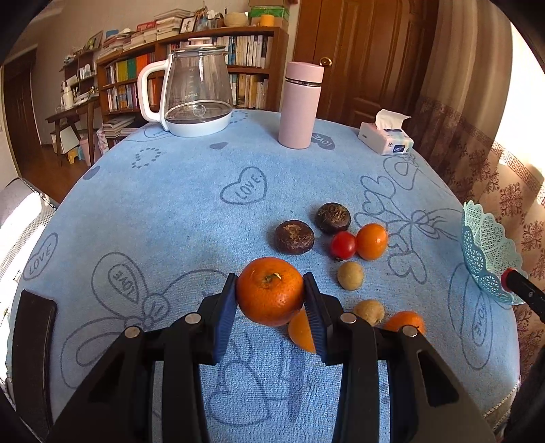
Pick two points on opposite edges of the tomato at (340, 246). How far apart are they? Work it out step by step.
True size: about 2.7 cm
Edge pixels: (329, 246), (356, 246)
Apparent size = 356 - 329 = 27 px
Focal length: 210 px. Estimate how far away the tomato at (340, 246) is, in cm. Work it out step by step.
Depth = focal length * true size / apparent size = 210 * 2.7 / 27 = 21.0 cm
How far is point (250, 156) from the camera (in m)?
0.321
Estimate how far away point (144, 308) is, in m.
0.145
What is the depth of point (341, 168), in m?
0.333
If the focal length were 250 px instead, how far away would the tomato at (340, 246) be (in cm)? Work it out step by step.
Depth = focal length * true size / apparent size = 250 * 2.7 / 27 = 25.0 cm
